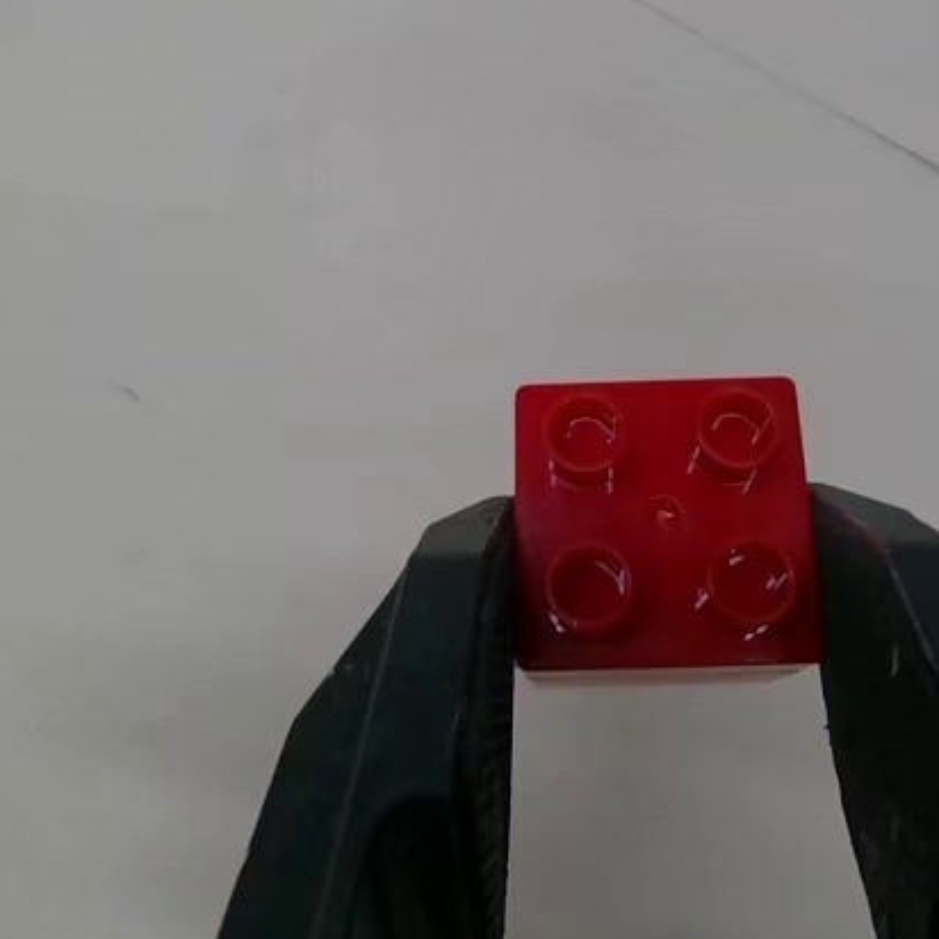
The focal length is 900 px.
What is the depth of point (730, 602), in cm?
8.7
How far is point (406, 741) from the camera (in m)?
0.063
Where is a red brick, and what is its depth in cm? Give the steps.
Pixel: (662, 523)
Endpoints: (516, 529), (812, 521)
Size in the image = sqrt((812 - 516)**2 + (529 - 521)**2) = 296 px
True size ~ 3.0 cm
Depth = focal length * true size / size in the image = 900 * 3.0 / 296 = 9.1 cm
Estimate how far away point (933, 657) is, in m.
0.065
